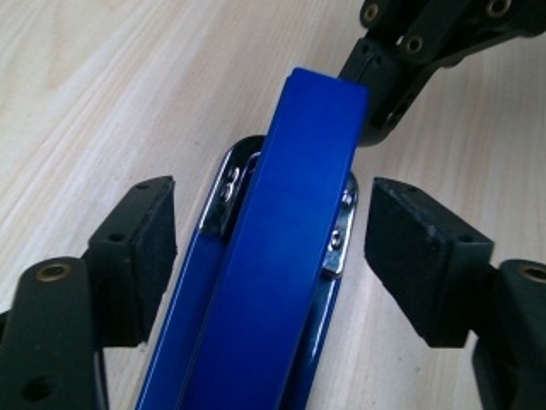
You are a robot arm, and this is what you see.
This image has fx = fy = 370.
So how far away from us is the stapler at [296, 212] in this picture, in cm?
9.2 cm
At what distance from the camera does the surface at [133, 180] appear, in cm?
15.1 cm
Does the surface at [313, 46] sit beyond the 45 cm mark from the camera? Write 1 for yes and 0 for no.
0
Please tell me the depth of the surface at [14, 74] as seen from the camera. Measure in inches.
6.4 in
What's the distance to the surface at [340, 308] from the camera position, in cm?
14.2 cm
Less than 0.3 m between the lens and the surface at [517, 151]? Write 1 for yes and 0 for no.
1
